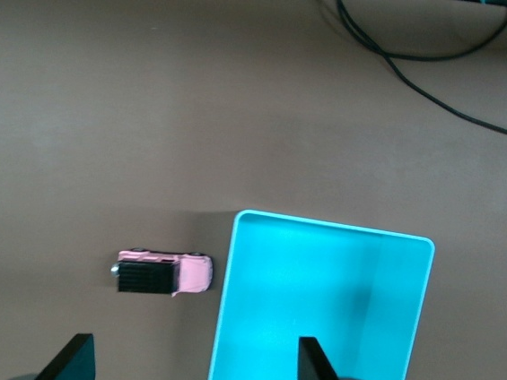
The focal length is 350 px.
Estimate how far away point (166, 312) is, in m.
0.504
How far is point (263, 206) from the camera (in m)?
0.495
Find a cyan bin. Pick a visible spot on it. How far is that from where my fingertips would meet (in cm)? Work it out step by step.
Where the fingertips would meet: at (199, 342), depth: about 16.4 cm
Cyan bin: at (327, 297), depth: about 51.4 cm
Ahead = object depth - fingertip depth = 51.4 - 16.4 = 35.0 cm
Right of the fingertips: about 16.8 cm
Down from the fingertips: about 6.0 cm
Distance = sqrt(ahead^2 + right^2 + down^2) = sqrt(35.0^2 + 16.8^2 + 6.0^2) = 39.3 cm
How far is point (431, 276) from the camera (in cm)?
52.0
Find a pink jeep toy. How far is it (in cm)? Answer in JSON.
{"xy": [164, 275], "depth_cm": 44.5}
